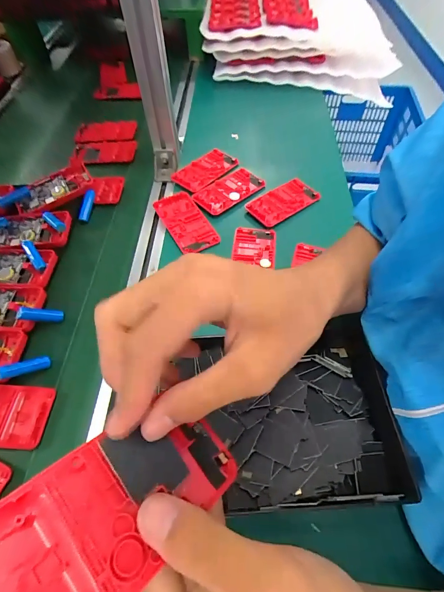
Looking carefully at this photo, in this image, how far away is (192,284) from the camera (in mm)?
147

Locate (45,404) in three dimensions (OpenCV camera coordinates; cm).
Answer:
(-19.1, 11.8, 33.9)

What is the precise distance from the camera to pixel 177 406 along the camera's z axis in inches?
6.12

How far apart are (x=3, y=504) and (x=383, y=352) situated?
0.286m

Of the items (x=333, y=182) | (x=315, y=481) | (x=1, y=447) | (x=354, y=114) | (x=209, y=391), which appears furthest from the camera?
(x=354, y=114)

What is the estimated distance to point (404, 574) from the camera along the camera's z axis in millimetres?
267

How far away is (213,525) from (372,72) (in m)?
0.923

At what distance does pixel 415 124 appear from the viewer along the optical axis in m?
1.412

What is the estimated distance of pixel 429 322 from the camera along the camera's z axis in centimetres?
24.4

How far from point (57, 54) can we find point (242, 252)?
100.7 cm

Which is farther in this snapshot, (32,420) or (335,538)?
(32,420)

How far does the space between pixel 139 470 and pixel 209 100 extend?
0.852m

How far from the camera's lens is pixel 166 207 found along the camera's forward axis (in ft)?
1.656

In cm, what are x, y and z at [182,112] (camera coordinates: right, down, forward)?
(-10.5, -49.1, 83.6)

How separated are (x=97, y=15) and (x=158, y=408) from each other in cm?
101.6

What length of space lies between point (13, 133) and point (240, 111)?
533 millimetres

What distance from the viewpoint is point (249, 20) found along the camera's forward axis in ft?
2.313

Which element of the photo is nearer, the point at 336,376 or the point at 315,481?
the point at 315,481

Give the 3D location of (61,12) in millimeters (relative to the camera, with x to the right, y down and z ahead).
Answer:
(-424, -748, 827)

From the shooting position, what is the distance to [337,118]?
1.503m

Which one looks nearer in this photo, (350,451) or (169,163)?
(350,451)

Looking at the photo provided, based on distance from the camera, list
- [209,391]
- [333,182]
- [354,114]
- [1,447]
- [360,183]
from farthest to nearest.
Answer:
1. [354,114]
2. [333,182]
3. [360,183]
4. [1,447]
5. [209,391]

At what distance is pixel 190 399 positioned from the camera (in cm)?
15.6
